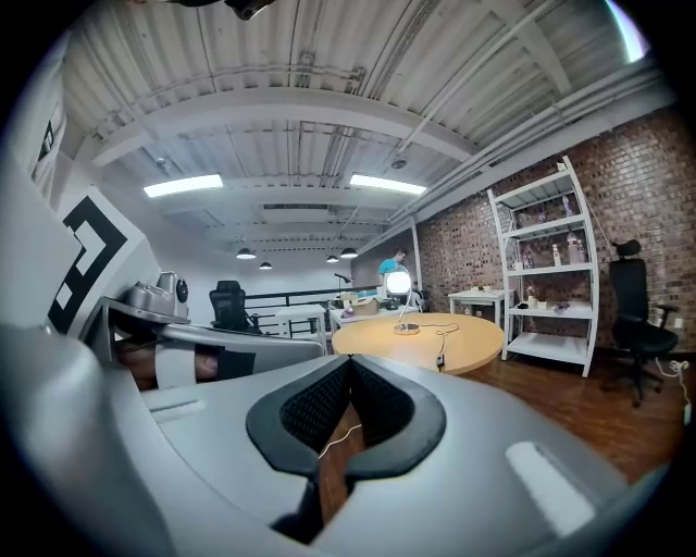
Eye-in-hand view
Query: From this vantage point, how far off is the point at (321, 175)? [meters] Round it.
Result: 2.64 meters
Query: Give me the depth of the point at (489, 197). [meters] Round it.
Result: 1.47 meters
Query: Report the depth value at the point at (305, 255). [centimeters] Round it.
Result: 526 centimeters
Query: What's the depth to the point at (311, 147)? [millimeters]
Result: 1958 millimeters
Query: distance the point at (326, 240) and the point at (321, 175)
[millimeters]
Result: 2764 millimeters
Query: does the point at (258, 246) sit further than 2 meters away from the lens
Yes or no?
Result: Yes
